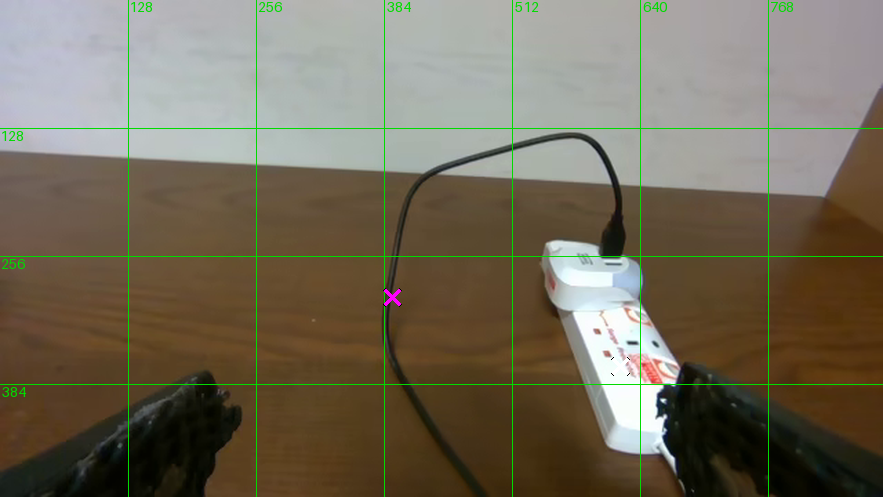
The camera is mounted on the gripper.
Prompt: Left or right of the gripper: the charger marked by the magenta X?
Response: Left

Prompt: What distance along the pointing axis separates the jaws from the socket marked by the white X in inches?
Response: 6.4 in

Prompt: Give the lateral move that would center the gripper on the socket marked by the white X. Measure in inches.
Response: Right by 4.7 in

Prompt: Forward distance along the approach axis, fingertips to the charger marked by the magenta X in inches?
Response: 10.0 in

